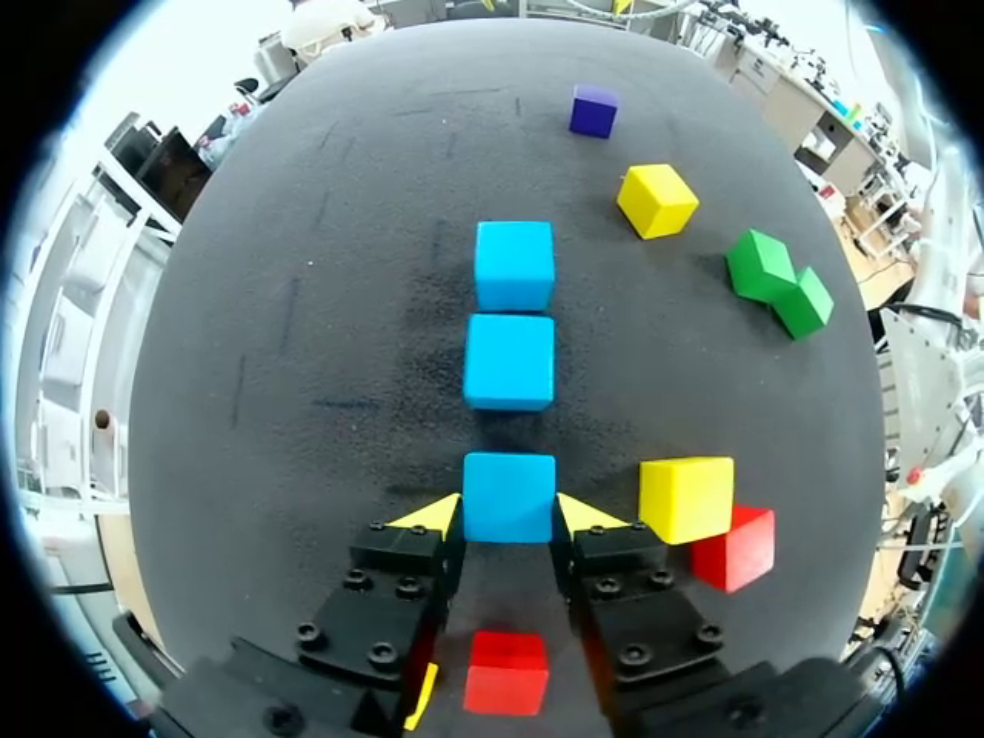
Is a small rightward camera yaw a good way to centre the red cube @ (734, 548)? yes
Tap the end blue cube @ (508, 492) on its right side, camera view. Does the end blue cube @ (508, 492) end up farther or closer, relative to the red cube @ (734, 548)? farther
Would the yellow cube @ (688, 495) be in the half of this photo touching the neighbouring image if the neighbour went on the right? yes
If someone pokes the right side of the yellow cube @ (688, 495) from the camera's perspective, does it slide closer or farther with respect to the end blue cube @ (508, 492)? closer
